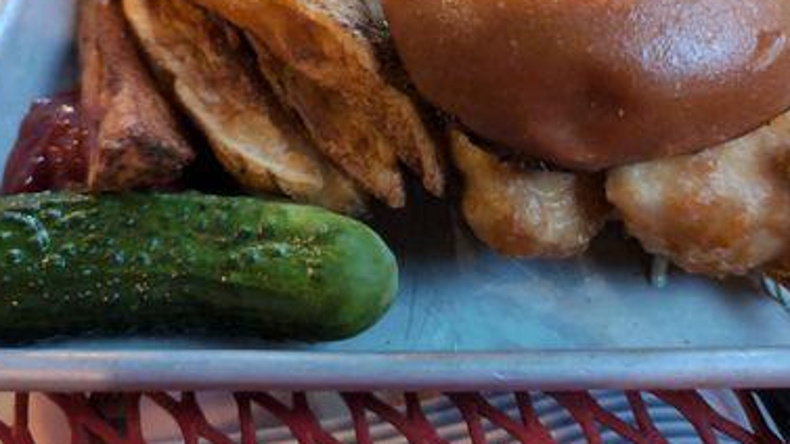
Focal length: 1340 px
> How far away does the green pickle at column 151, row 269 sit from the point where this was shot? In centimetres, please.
29.9cm.
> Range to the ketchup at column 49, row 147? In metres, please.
0.336m.
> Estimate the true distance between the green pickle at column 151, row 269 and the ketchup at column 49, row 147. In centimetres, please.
5.6cm.
